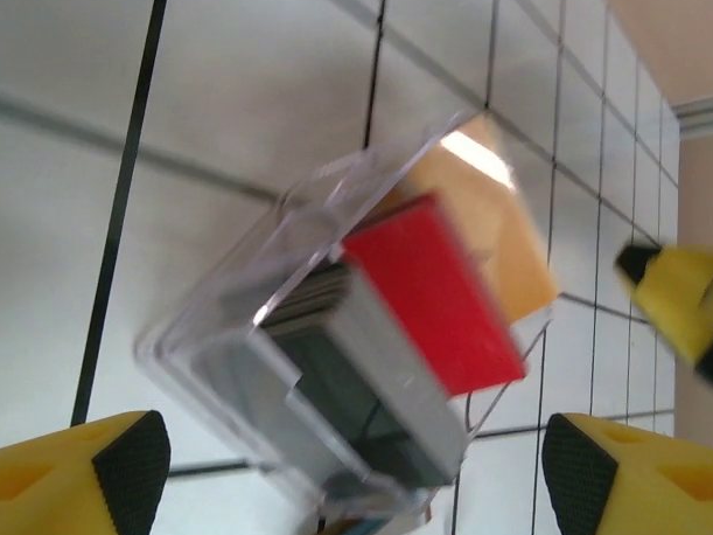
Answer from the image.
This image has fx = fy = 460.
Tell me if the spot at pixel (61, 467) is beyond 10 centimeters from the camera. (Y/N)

N

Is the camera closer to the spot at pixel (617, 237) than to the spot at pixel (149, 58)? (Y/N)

N

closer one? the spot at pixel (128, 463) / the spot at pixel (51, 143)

spot at pixel (128, 463)

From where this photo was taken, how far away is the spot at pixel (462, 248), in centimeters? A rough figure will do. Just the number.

15

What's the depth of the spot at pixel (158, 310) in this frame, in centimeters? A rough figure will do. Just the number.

15

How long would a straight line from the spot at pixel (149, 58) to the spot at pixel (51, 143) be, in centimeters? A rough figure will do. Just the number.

4

